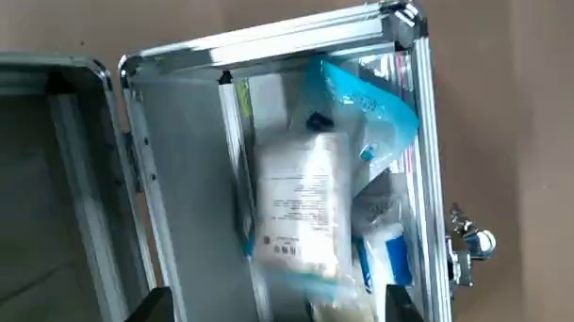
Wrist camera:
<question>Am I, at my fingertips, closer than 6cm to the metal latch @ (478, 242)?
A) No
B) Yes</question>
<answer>A</answer>
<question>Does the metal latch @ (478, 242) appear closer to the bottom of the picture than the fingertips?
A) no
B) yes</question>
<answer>A</answer>
